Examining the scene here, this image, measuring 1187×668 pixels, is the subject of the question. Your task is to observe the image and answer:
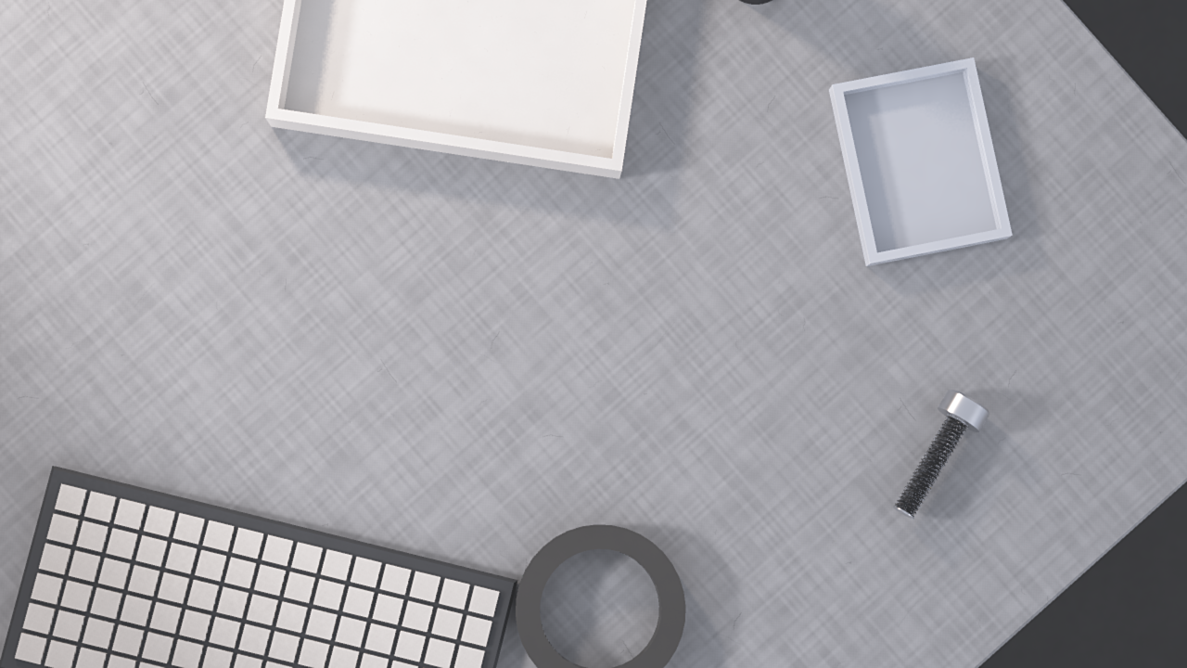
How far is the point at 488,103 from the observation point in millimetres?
1400

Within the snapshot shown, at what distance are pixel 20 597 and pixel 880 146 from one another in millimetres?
616

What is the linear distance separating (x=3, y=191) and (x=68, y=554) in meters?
0.237

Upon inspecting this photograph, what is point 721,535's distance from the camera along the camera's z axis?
138.4 cm

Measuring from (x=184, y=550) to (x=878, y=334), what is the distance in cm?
46.2

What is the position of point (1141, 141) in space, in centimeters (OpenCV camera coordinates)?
(35.7, -12.5, 141.5)

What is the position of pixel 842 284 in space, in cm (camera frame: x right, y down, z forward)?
(16.1, -3.2, 140.1)

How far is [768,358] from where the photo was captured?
4.576 ft

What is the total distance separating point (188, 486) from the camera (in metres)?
1.376

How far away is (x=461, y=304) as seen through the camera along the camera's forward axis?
139.2 centimetres

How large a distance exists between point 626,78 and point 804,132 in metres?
0.124

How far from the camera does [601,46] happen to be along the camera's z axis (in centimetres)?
140.6

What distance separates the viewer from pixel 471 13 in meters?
1.405

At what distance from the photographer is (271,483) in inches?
54.24

